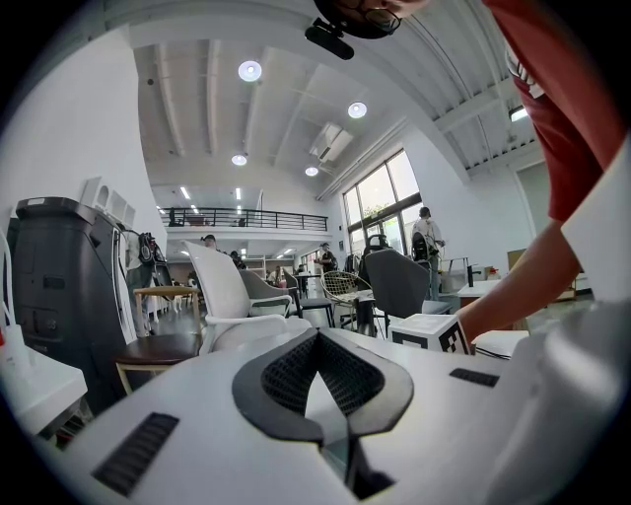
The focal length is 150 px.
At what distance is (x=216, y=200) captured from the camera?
5.571 m

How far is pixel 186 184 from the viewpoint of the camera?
14.405ft

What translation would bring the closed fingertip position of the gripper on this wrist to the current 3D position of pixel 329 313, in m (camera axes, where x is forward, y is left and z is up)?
(1.392, -0.164, -0.556)

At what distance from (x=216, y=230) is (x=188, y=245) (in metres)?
5.250

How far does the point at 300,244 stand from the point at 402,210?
13.692ft

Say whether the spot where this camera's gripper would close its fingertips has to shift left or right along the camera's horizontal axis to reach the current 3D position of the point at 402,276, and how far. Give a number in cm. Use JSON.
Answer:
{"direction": "right", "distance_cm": 46.1}

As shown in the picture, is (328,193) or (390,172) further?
(328,193)

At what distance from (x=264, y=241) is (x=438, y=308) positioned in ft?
18.993

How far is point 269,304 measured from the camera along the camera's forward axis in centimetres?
94.0

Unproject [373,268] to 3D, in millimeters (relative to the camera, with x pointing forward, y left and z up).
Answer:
(908, -380, -87)

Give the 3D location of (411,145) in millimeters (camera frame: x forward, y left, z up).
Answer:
(3051, -2638, 2953)

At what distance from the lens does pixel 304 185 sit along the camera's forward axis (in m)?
6.366

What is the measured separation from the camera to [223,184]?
497.9cm

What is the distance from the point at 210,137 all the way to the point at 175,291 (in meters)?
6.095

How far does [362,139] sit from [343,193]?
2.307m

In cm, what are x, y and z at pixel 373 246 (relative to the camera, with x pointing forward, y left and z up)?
(150.9, -63.0, 9.6)

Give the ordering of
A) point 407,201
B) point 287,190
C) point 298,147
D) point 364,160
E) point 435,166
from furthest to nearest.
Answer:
point 287,190 → point 298,147 → point 364,160 → point 407,201 → point 435,166

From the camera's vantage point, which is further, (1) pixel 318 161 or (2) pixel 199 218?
(1) pixel 318 161

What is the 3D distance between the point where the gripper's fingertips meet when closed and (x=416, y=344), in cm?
10.4

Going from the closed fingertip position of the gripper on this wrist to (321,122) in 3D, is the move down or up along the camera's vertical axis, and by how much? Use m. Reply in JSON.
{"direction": "up", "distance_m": 4.274}

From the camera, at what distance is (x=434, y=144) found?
144.4cm

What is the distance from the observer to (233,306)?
2.081 ft

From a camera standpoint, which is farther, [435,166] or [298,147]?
[298,147]

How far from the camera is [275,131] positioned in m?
4.243

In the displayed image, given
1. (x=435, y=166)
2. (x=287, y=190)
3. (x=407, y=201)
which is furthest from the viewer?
(x=287, y=190)

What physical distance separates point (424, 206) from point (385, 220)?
4.917 ft

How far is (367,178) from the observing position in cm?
503.4
